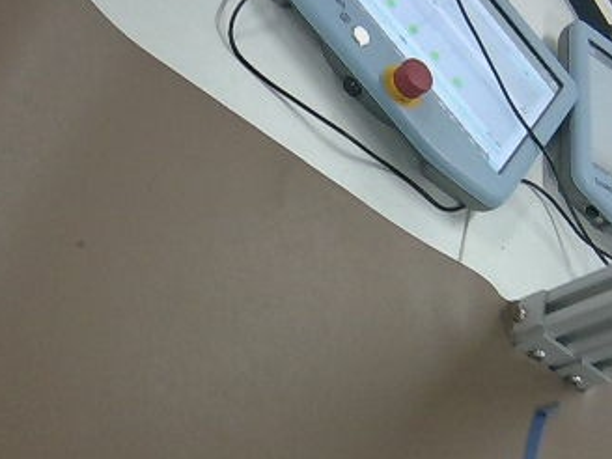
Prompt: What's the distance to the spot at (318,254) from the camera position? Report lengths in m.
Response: 0.454 meters from the camera.

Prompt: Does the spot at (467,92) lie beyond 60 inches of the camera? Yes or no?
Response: no

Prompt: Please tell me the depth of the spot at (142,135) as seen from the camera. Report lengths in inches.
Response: Close to 16.3 inches.

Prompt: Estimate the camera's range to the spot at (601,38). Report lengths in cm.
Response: I'd estimate 88.5 centimeters.

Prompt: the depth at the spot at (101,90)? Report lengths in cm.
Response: Approximately 40.8 centimeters.

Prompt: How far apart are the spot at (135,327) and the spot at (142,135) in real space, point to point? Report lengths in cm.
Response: It comes to 9.6 centimeters.

